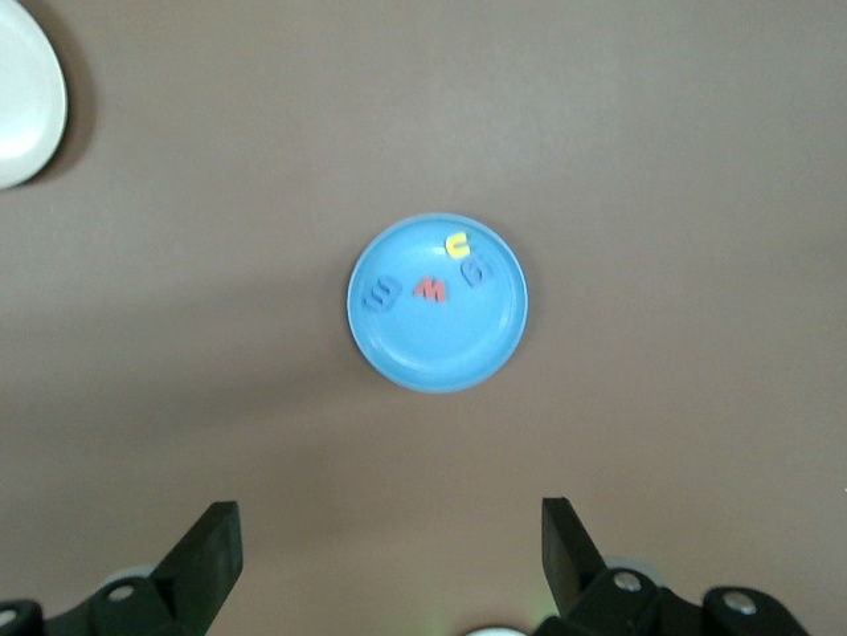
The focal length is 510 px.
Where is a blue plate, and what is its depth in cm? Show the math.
Location: (437, 294)
Endpoints: (347, 302), (527, 302)
Size in the image = 527 - 347 = 180 px
Real size ~ 19.8 cm
Distance from the camera = focal length * real size / size in the image = 510 * 19.8 / 180 = 56.1 cm
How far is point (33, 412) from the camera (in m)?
0.609
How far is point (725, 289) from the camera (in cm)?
58.6
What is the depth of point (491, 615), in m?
0.688
